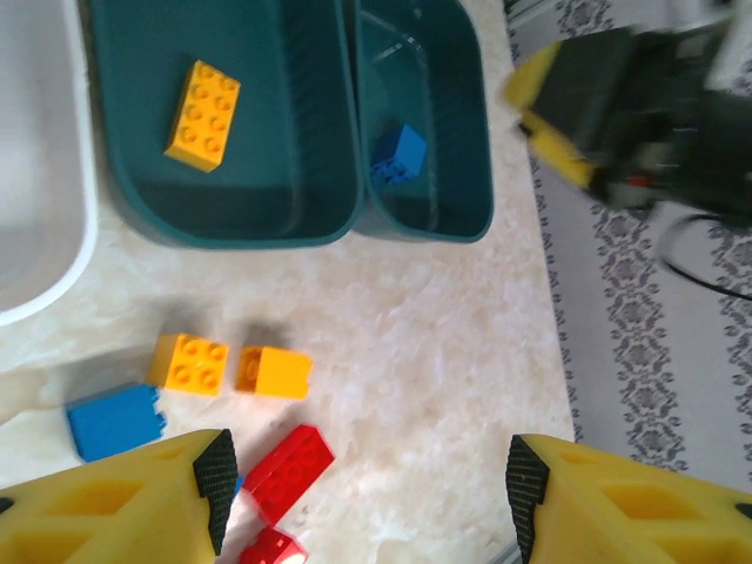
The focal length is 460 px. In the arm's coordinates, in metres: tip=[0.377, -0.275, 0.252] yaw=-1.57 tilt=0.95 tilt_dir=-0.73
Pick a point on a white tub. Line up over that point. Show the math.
White tub: pixel (35, 141)
Going straight down, the gripper lands at: (105, 405)
Gap right in the picture: about -0.045 m
Gap up in the picture: about 0.143 m
Picture right, in the arm's axes = (cos(yaw), sin(yaw)) = (cos(-1.57), sin(-1.57)) = (0.001, -1.000)
Picture up, in the arm's axes = (-sin(yaw), cos(yaw)) = (1.000, 0.001)
Move = gap right * picture right + gap up * picture up = -0.045 * (0.001, -1.000) + 0.143 * (1.000, 0.001) = (0.143, 0.045) m
Goal = tip + move = (0.377, -0.275) + (0.143, 0.045) = (0.520, -0.230) m
Length of the move = sqrt(0.143^2 + 0.045^2) = 0.150 m
Lined up before the move (within 0.02 m)? 0.150 >= 0.02, so no
